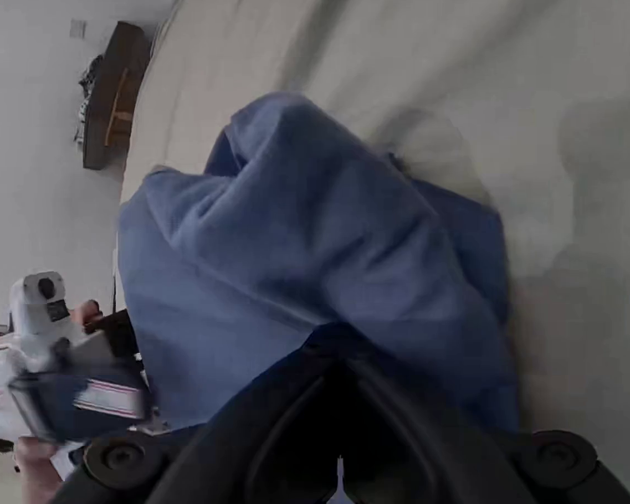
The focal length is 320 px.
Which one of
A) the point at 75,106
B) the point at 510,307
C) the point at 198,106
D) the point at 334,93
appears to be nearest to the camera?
the point at 510,307

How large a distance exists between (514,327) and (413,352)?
0.100ft

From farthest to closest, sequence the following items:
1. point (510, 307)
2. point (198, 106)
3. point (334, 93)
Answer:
point (198, 106), point (334, 93), point (510, 307)

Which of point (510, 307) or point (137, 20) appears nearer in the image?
point (510, 307)

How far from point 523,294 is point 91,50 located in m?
2.315

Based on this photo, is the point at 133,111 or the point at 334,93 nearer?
the point at 334,93

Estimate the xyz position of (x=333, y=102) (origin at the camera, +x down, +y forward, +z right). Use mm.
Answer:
(-72, 141, 9)

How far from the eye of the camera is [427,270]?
8.6 centimetres

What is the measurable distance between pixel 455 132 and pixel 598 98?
0.160 ft

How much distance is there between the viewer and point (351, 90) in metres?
0.131

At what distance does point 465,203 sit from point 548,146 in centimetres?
3.2

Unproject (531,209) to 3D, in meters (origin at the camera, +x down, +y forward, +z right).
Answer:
(-0.010, 0.074, 0.061)

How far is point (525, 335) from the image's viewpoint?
76 mm

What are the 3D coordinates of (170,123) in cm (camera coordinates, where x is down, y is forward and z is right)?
(-18.8, 42.5, -22.6)

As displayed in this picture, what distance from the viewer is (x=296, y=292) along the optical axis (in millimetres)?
103

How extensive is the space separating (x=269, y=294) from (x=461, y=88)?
0.096 m

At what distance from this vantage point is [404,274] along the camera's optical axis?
8.8cm

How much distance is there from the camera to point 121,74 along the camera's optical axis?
48.72 inches

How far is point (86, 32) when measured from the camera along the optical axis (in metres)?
1.210

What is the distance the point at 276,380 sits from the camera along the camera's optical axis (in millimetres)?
80

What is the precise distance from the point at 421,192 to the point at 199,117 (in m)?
0.291

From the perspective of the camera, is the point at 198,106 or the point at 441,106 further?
the point at 198,106

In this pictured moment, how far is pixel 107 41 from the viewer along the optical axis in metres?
1.332
